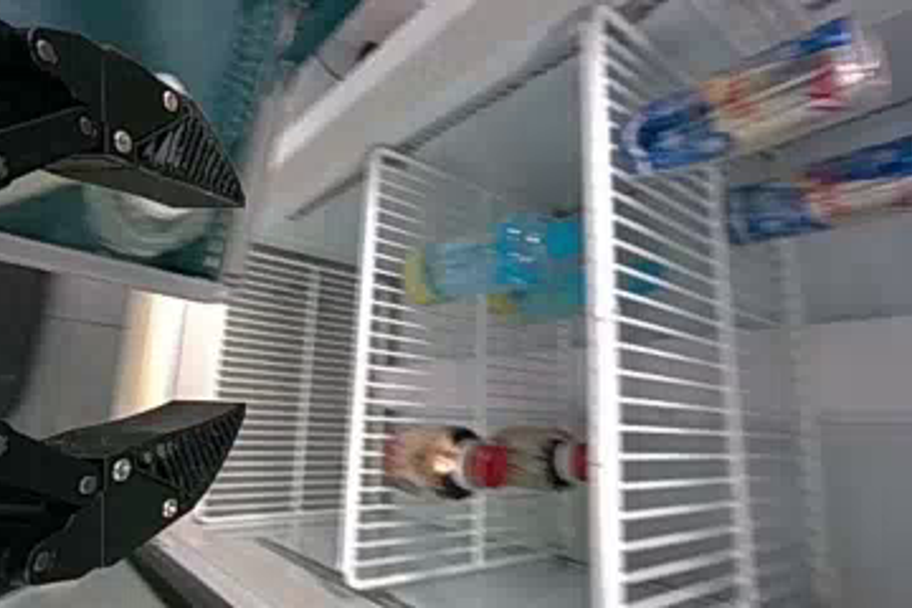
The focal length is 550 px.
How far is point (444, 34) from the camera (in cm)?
43.7
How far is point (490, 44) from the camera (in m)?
0.44
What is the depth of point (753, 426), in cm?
55.0
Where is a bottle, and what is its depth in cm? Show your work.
Pixel: (444, 462)
Edges: (445, 426), (445, 497)
Size in the image = 497 - 426 = 71 px
Physical size ≈ 6.0 cm
Distance = focal length · physical size / size in the image = 550 · 6.0 / 71 = 46.5 cm
